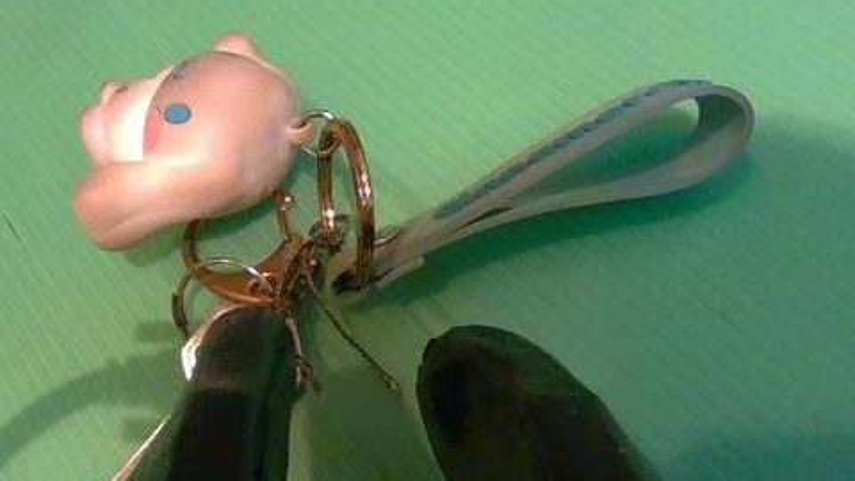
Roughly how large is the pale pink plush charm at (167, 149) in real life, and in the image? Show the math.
True size: about 3.9 cm
Edge pixels: (76, 187), (296, 97)
Size in pixels = sqrt((296 - 76)^2 + (187 - 97)^2) = 238 px
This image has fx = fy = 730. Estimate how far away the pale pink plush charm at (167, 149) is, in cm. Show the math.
Depth = focal length * true size / size in pixels = 730 * 3.9 / 238 = 12.0 cm
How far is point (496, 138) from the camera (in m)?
0.13
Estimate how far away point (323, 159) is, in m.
0.13
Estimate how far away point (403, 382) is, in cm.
11.5
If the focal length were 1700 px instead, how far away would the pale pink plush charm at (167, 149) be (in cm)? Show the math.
Depth = focal length * true size / size in pixels = 1700 * 3.9 / 238 = 27.9 cm
